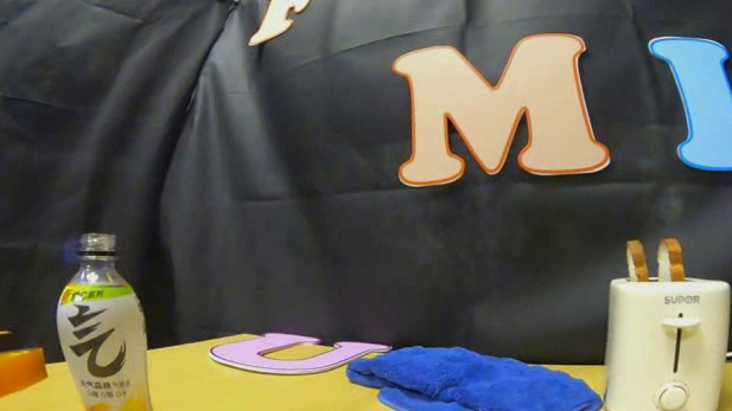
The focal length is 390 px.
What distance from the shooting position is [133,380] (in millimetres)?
212

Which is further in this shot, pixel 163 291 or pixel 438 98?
pixel 163 291

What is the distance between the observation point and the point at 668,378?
254 millimetres

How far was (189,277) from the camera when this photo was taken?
1.047 metres

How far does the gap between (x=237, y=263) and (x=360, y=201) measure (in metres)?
0.402

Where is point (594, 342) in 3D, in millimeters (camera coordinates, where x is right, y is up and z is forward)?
(414, -277, 551)

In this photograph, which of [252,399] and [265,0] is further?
[265,0]

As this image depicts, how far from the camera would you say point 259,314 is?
90.7 cm

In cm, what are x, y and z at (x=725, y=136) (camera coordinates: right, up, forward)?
(64.0, 18.9, 45.6)

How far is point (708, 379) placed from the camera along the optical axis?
0.744 feet

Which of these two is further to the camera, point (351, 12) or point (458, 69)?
point (351, 12)

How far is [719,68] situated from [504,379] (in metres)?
0.792

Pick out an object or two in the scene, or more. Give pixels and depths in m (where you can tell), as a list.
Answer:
- white toaster (666, 345): 0.267 m
- blue cloth (471, 385): 0.414 m
- bottle (110, 389)

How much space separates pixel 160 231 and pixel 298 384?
848mm

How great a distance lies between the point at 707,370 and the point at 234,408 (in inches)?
22.72

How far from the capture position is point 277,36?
1071 mm

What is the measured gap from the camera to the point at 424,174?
74.8cm

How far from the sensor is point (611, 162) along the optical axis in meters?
0.574
